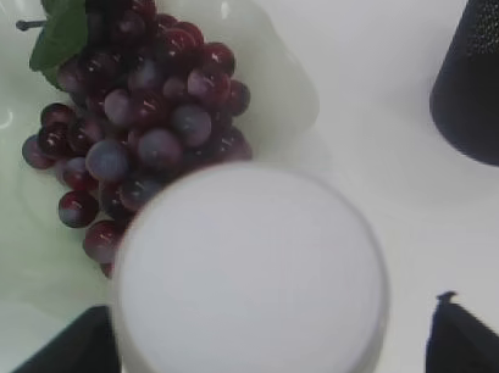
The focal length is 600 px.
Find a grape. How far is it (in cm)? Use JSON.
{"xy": [78, 206], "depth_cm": 28.5}
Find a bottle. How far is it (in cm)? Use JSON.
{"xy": [251, 288], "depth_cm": 8.0}
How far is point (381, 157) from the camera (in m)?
0.343
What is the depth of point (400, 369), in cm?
28.1
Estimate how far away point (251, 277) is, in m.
0.080
